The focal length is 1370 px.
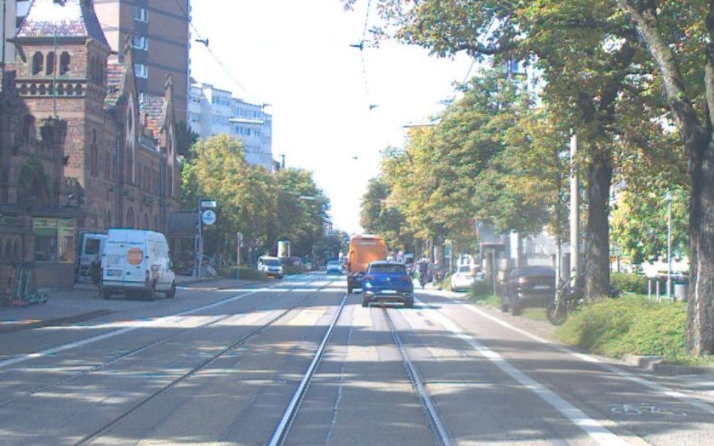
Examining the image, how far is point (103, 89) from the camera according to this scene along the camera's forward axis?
73.9m

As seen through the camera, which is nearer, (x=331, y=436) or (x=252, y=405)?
(x=331, y=436)

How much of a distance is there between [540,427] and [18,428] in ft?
15.5

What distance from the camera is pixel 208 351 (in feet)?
74.0

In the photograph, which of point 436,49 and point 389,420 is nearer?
point 389,420

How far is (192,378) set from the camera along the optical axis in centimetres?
1770

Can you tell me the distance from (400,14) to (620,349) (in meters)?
8.93

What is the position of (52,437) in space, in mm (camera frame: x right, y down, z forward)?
(-2560, 1717, 11545)

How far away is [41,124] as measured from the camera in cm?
7138

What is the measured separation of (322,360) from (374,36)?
469 inches

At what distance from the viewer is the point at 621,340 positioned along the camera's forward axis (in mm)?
24831

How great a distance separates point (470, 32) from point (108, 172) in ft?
165

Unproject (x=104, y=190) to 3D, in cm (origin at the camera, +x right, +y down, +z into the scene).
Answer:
(-1359, -166, 7415)

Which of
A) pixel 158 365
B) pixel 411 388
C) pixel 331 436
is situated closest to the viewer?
pixel 331 436

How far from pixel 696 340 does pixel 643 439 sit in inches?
409

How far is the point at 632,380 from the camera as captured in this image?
1849 centimetres

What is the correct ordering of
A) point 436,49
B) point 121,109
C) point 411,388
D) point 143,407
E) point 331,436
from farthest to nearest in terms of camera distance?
point 121,109 → point 436,49 → point 411,388 → point 143,407 → point 331,436

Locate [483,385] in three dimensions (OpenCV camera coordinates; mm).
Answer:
(1569, 1908, 16893)

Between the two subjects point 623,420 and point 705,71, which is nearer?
point 623,420

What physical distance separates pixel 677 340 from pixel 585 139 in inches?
502

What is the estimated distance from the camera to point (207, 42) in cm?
2713

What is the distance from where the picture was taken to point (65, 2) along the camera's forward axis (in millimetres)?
71788

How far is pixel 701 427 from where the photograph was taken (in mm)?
13062
